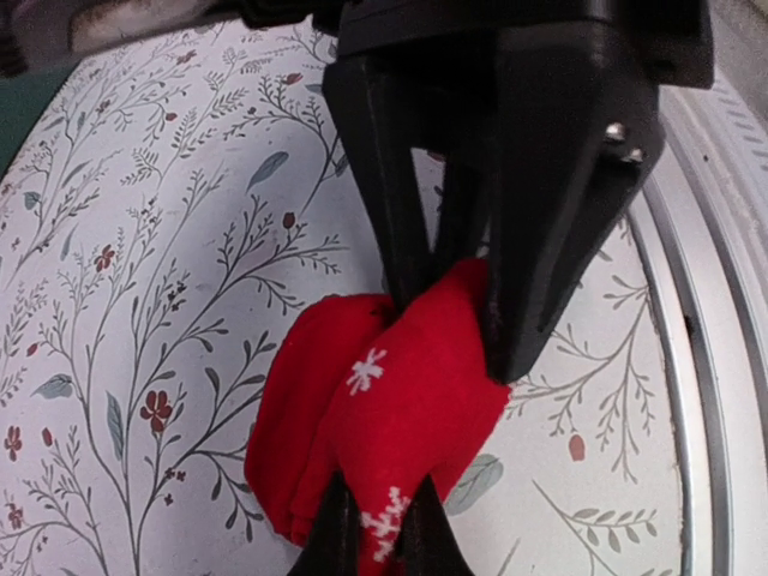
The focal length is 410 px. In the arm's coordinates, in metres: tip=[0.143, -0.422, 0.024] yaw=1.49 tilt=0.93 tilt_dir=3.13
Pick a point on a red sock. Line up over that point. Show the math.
Red sock: at (334, 329)
Going straight down, the gripper lands at: (381, 489)
Gap right in the picture ~ -0.014 m
Gap up in the picture ~ 0.045 m
Picture right, in the arm's axes = (cos(yaw), sin(yaw)) = (cos(1.49), sin(1.49)) = (0.081, 0.997)
Picture up, in the arm's axes = (-sin(yaw), cos(yaw)) = (-0.997, 0.081)
Move = gap right * picture right + gap up * picture up = -0.014 * (0.081, 0.997) + 0.045 * (-0.997, 0.081) = (-0.046, -0.010) m
Goal = tip + move = (0.143, -0.422) + (-0.046, -0.010) = (0.097, -0.432) m
Distance to move = sqrt((-0.046)**2 + (-0.010)**2) = 0.047 m
Already lined up (within 0.02 m)? 0.047 >= 0.02, so no
